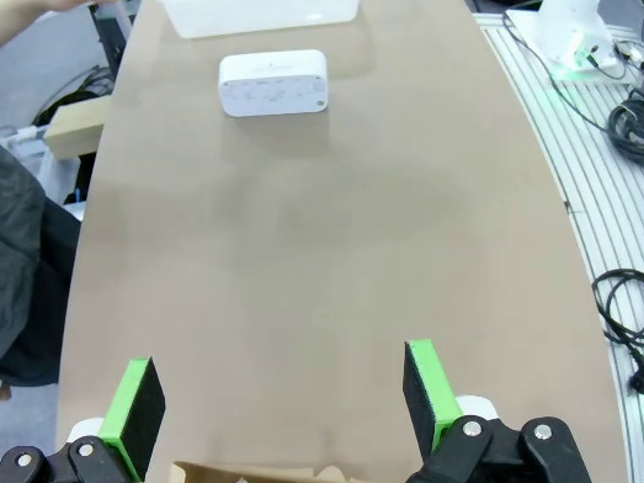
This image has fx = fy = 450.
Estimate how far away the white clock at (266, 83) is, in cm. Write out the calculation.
True size ≈ 13.3 cm
Endpoints: (218, 87), (326, 80)
Apparent size = √((326 - 218)² + (87 - 80)²) = 108 px
Depth = focal length · true size / apparent size = 450 · 13.3 / 108 = 55.4 cm
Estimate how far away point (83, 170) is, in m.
1.650
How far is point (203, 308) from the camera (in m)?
0.459
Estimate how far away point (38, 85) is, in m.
2.163
